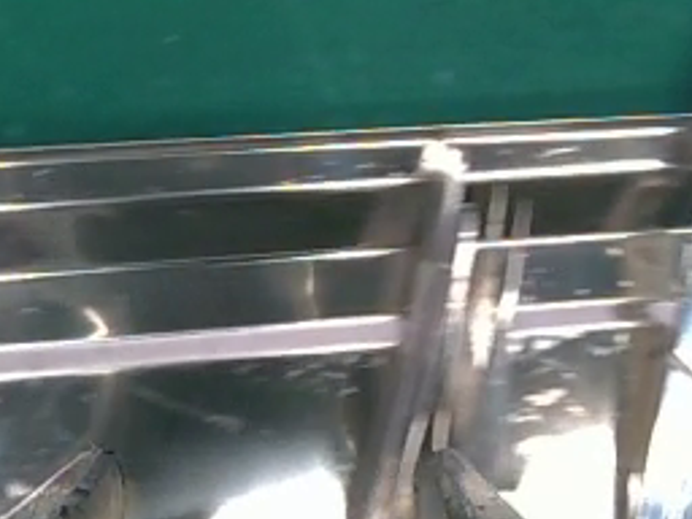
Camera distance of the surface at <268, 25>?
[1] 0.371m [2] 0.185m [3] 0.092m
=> [2] 0.185m
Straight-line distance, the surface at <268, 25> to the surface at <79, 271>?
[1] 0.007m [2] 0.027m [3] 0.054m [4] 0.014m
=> [3] 0.054m
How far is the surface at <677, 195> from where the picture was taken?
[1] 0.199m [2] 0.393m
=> [1] 0.199m
